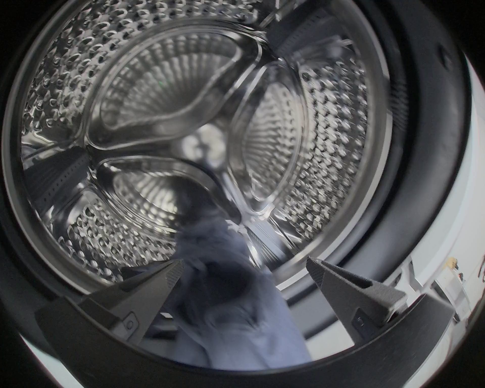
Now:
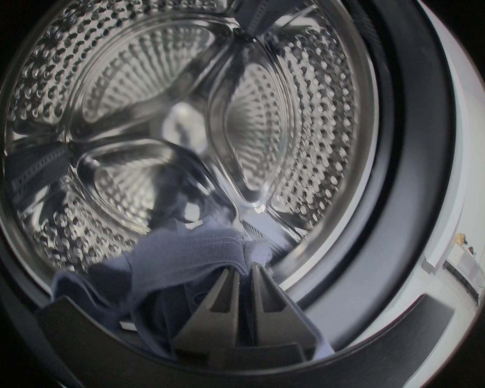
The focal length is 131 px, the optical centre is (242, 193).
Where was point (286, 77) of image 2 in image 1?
[306, 99]
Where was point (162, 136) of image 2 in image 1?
[183, 154]
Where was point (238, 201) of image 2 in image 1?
[244, 208]
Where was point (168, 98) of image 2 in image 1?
[192, 118]
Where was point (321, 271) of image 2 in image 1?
[303, 286]
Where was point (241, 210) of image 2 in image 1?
[246, 216]
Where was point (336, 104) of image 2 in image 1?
[347, 137]
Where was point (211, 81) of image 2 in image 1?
[233, 102]
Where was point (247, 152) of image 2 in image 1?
[257, 164]
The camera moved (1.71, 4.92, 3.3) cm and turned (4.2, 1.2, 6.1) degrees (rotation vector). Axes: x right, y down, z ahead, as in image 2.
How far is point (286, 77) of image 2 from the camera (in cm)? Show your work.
Same point in image 1: (306, 99)
Lens distortion: too large to triangulate
Depth ≈ 23.0 cm
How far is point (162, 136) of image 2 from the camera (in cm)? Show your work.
Same point in image 1: (183, 154)
Lens distortion: too large to triangulate
Depth ≈ 19.3 cm
